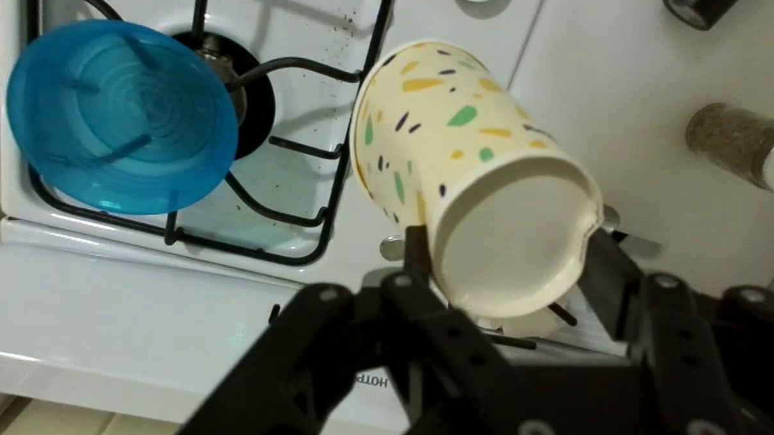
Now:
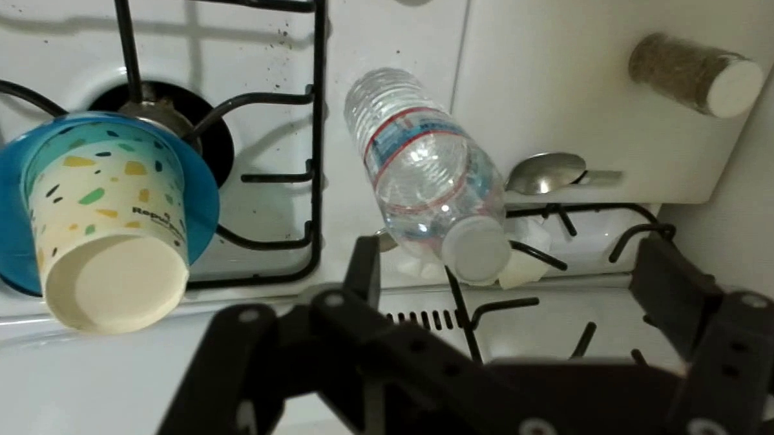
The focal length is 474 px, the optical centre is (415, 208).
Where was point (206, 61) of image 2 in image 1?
[271, 29]
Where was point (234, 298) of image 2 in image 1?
[238, 266]
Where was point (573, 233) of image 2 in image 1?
hidden
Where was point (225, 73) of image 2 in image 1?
[285, 44]
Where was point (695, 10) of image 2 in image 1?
[768, 89]
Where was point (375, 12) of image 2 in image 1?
[437, 15]
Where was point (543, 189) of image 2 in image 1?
hidden
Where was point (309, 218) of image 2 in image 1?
[326, 204]
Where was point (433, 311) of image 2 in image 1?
hidden
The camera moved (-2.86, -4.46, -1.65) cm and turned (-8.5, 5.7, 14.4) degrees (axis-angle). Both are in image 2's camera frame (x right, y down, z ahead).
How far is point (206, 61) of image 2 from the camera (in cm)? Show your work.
In image 1: (271, 29)
Lens distortion: small
Corrected for the turn = (271, 29) rotated by (8.5, -5.7, -14.4) degrees = (152, -12)
Shift in y = -12 - 61 = -73 px
Pixels from centre = -12 - 208 = -220 px
Depth = (focal length * move down - pixels from centre * move ahead) / shift = (474 * (-4.46) - (-220) * (-1.65)) / (-73) = (-2114.04 - 363) / (-73) = -2477.04 / (-73) = 33.9 cm
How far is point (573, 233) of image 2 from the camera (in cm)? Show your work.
In image 1: hidden, so can't triangulate
Estimated depth ≈ 46.0 cm
